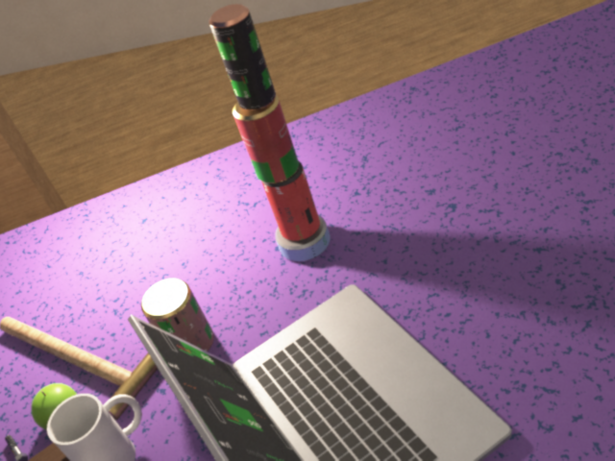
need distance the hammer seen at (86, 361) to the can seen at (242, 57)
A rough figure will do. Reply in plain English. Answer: approx 20 inches
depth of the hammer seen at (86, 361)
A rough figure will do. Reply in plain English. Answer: Roughly 42 inches.
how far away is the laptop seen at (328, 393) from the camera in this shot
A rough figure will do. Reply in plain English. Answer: Its depth is about 37 inches.
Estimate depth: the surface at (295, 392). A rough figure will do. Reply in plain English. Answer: Roughly 37 inches.
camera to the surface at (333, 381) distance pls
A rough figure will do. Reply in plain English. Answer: It's 37 inches away.
